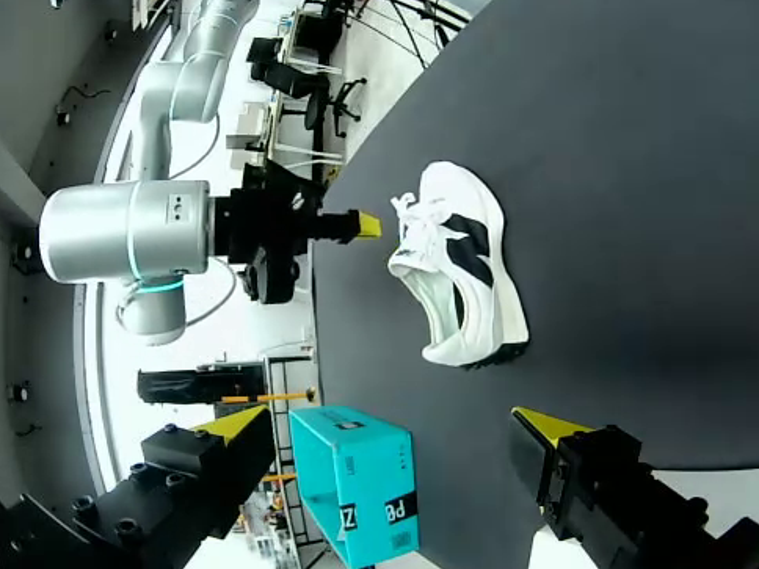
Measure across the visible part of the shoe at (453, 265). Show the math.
Actual size ≈ 13.4 cm
Edge pixels: (398, 277), (502, 255)
Apparent size = √((502 − 398)² + (277 − 255)²) = 106 px
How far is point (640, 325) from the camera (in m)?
0.243
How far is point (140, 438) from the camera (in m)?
2.409
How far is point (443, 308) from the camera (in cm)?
39.6
